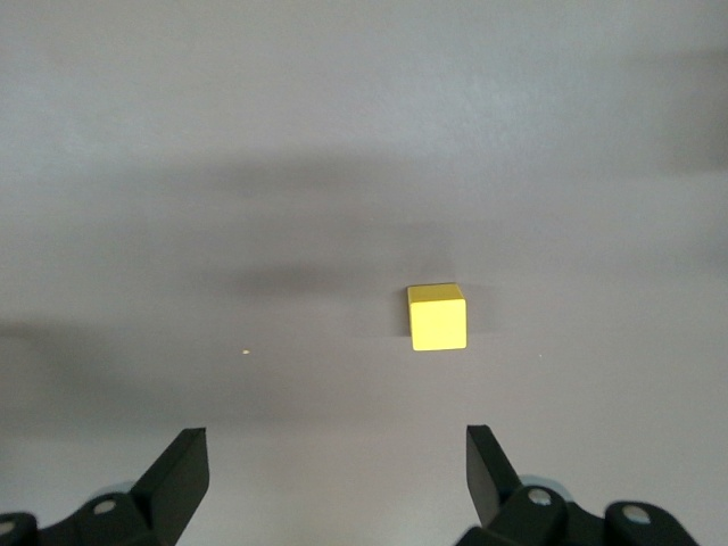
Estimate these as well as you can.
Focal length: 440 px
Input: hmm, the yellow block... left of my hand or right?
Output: Right.
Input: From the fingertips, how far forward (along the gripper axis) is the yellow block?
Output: 241 mm.
